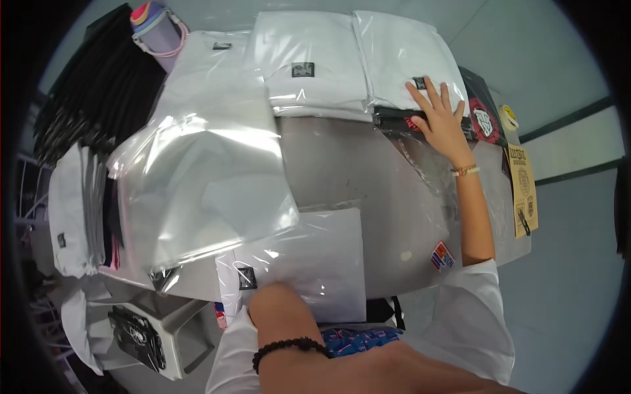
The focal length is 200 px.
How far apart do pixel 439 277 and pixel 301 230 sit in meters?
0.316

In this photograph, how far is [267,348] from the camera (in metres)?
0.112

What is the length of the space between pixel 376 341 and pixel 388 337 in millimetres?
23

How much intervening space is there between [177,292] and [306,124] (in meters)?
0.433

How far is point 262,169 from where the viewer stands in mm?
324

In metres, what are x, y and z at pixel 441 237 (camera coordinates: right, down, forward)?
(0.256, 0.064, 0.376)

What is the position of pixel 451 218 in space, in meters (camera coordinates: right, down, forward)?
(0.282, 0.025, 0.377)

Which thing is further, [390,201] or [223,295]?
[390,201]

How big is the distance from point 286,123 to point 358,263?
0.957ft

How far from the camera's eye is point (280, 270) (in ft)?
1.033

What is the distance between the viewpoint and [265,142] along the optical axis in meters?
0.323

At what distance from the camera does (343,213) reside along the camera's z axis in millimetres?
345

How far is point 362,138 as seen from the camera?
1.233 ft

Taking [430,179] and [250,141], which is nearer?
[250,141]

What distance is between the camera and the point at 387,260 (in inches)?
14.41

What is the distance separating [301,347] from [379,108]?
0.374m

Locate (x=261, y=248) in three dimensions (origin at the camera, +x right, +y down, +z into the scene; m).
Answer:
(-0.100, 0.068, 0.317)

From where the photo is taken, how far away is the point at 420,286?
0.369m

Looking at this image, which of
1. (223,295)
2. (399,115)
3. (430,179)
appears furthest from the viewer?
(430,179)

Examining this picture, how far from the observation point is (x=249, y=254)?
313 mm

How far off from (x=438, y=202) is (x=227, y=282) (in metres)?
0.442

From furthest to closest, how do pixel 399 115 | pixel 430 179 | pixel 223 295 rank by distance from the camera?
pixel 430 179, pixel 399 115, pixel 223 295
